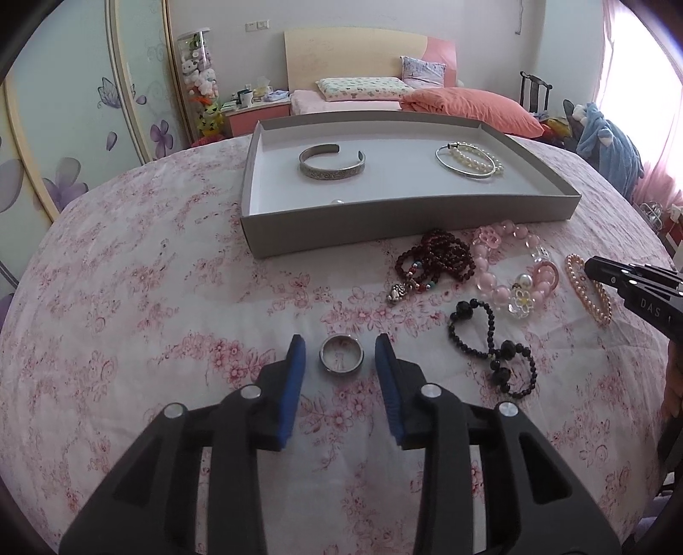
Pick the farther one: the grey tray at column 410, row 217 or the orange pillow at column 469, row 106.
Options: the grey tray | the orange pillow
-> the orange pillow
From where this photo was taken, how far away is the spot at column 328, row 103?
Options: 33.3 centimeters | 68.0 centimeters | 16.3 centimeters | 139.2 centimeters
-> 139.2 centimeters
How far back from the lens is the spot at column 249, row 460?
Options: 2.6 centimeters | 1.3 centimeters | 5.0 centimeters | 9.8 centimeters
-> 5.0 centimeters
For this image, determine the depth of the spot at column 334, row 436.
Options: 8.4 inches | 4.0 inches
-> 4.0 inches
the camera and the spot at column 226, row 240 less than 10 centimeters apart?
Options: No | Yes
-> No
